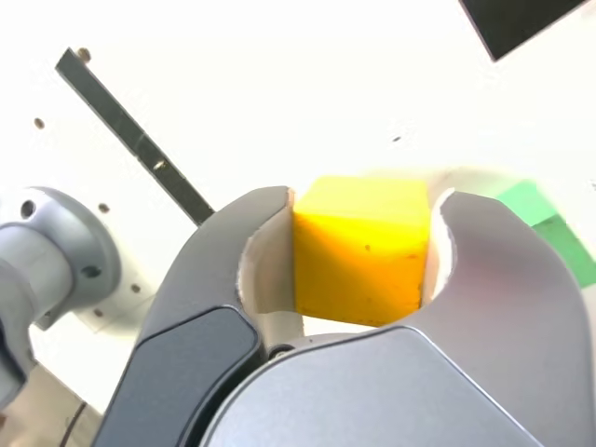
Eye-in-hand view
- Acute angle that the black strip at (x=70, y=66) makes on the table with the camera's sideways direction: 50 degrees
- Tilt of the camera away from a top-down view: 31 degrees
